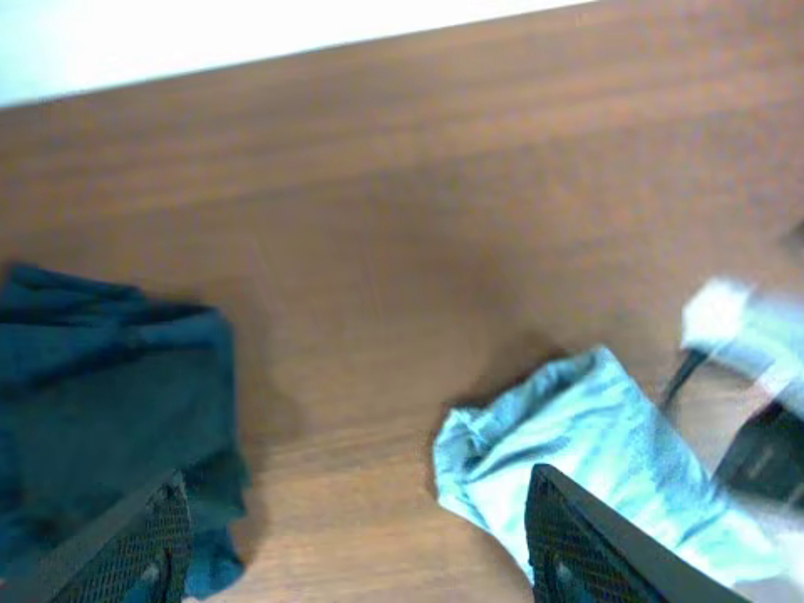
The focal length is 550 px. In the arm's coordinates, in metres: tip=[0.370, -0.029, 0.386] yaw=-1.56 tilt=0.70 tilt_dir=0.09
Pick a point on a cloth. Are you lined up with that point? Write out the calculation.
Cloth: at (82, 392)
Going straight down, the gripper lands at: (389, 446)
Error right in the picture ≈ -0.245 m
Error up in the picture ≈ 0.041 m
Picture right, in the arm's axes = (cos(yaw), sin(yaw)) = (cos(-1.56), sin(-1.56)) = (0.011, -1.000)
Picture up, in the arm's axes = (-sin(yaw), cos(yaw)) = (1.000, 0.011)
Move = error right × picture right + error up × picture up = -0.245 × (0.011, -1.000) + 0.041 × (1.000, 0.011) = (0.038, 0.245) m
Target = tip + move = (0.370, -0.029) + (0.038, 0.245) = (0.408, 0.216) m
Length of the move = √(0.038² + 0.245²) = 0.248 m
Lined up (within 0.02 m)? 0.248 ≥ 0.02, so no
